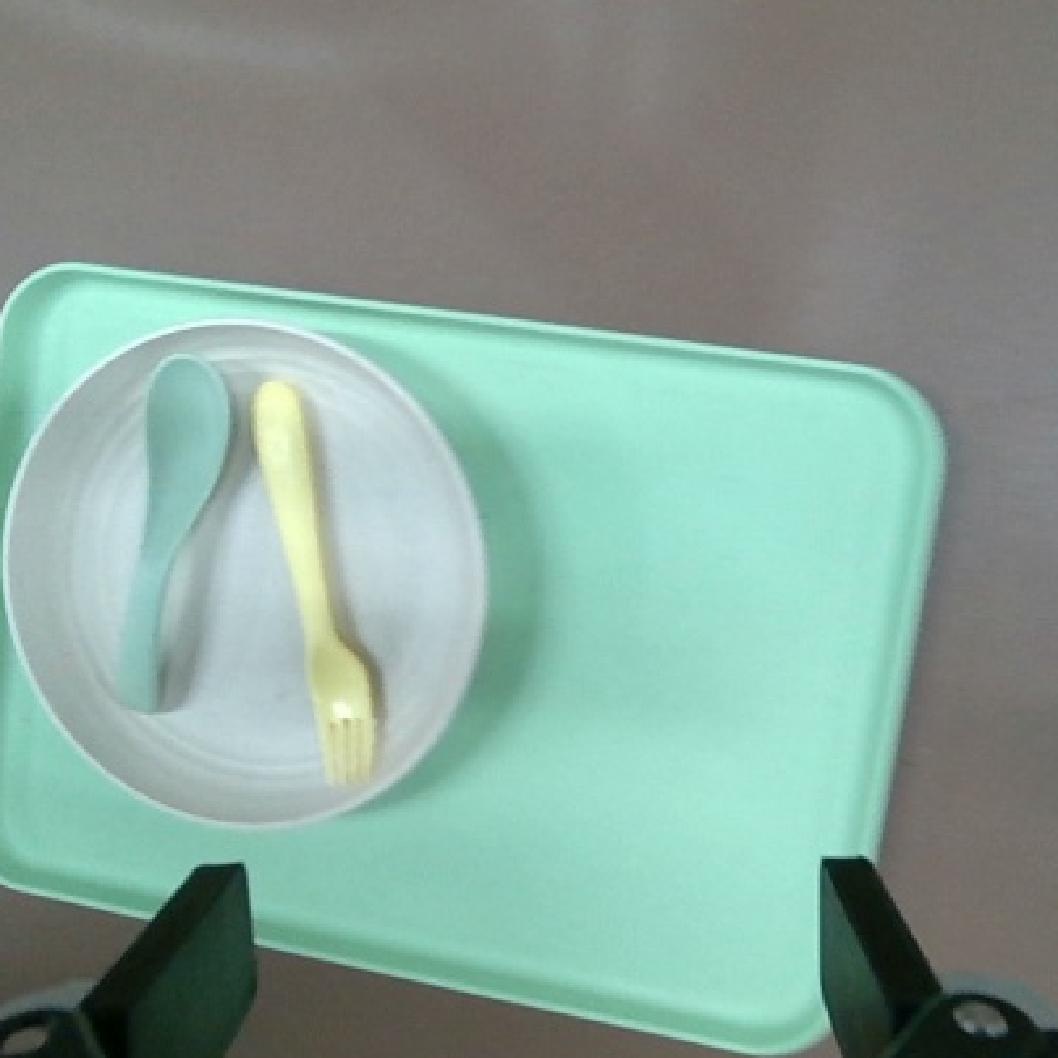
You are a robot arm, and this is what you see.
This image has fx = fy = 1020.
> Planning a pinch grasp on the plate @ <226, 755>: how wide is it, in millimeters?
190 mm
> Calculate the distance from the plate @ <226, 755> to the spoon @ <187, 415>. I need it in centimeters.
14.0 cm
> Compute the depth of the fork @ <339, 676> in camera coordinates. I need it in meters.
0.401 m
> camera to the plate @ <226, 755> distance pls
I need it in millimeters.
415 mm
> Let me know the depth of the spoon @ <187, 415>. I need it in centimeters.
39.0 cm
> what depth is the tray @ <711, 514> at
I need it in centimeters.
38.5 cm
